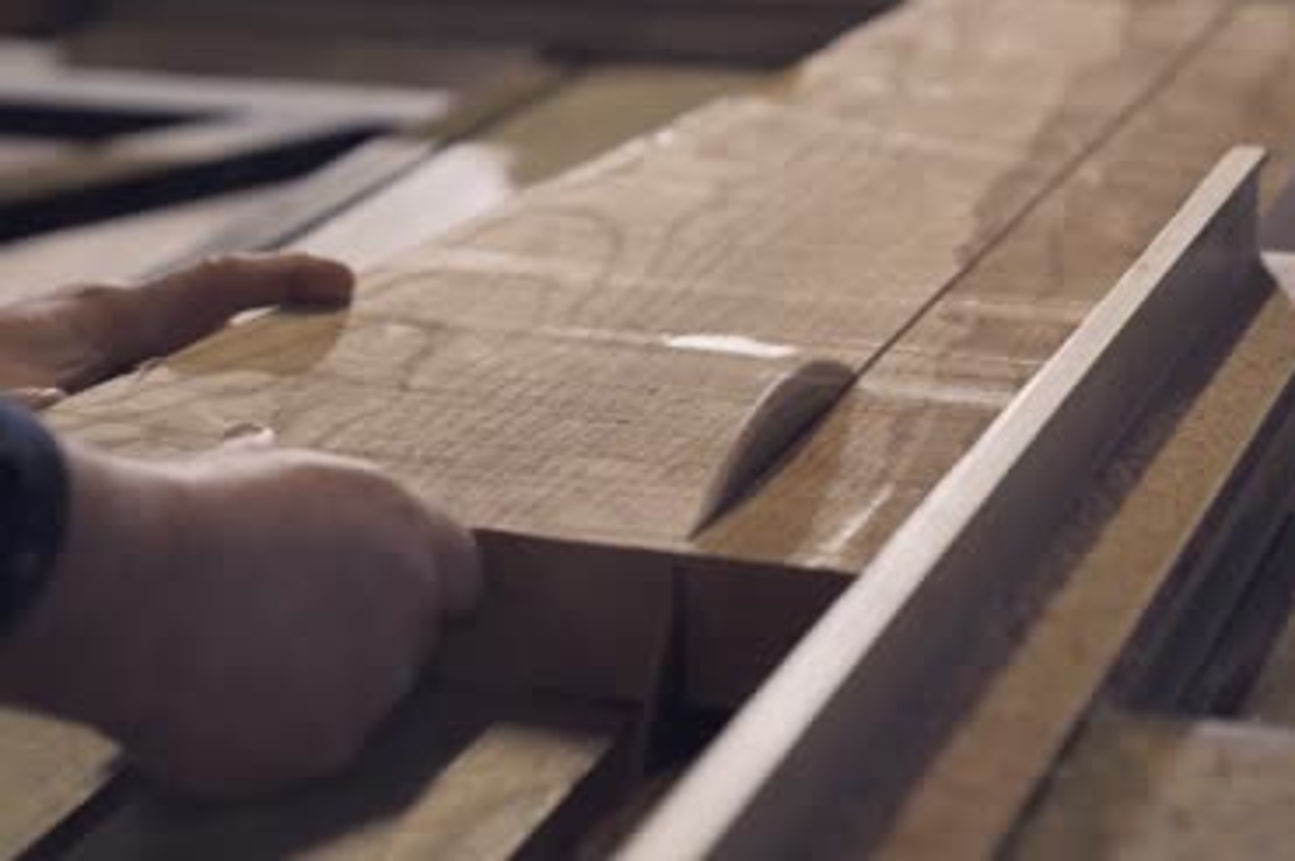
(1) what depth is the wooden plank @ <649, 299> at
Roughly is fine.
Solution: 1.3 meters
